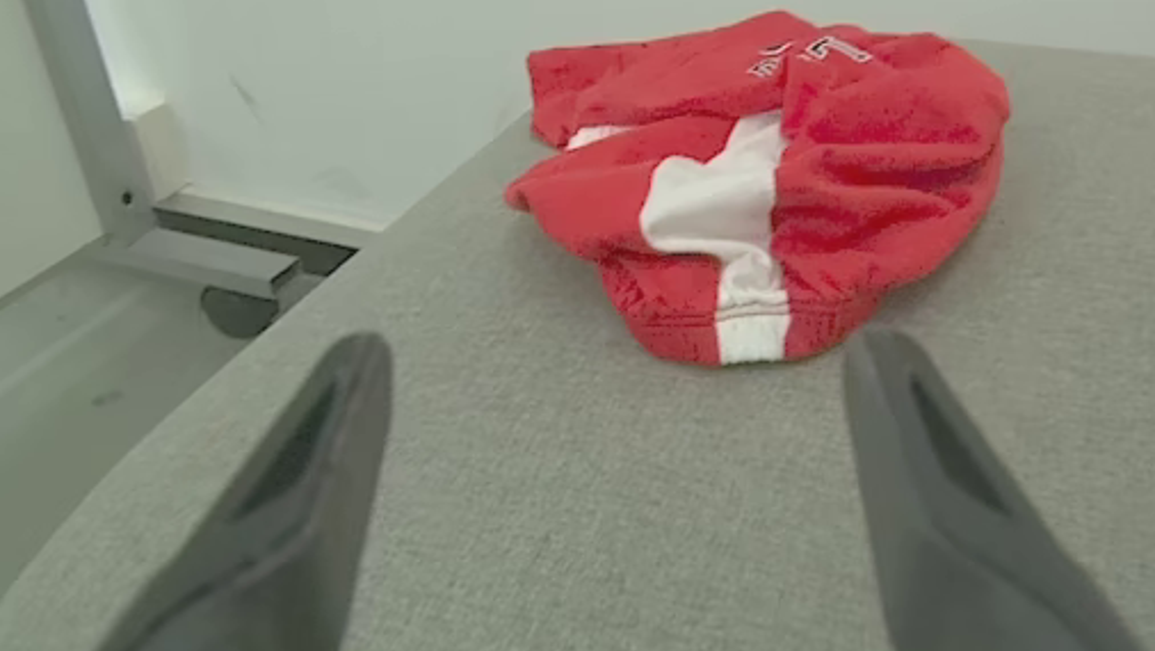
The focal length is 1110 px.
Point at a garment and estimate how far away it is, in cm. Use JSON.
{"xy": [770, 181], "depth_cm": 31.1}
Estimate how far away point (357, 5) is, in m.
0.87
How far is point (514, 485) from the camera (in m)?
0.30
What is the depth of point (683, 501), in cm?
28.4
